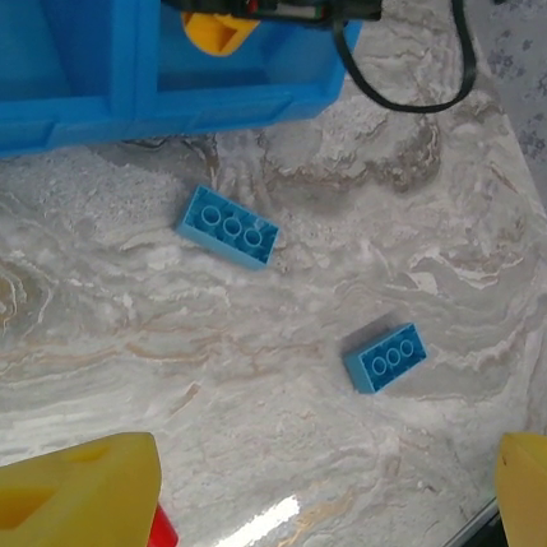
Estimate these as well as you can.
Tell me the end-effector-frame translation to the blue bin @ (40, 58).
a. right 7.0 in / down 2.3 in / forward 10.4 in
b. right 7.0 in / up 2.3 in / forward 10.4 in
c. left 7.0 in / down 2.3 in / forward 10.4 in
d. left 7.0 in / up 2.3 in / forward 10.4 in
d.
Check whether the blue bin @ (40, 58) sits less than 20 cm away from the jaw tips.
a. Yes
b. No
b.
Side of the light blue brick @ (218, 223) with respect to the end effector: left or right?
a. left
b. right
a.
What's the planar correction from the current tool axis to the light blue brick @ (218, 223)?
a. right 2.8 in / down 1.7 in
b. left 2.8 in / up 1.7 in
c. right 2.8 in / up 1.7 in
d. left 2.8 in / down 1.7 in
d.
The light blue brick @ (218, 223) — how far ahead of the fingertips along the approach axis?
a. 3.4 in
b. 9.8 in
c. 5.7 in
b.
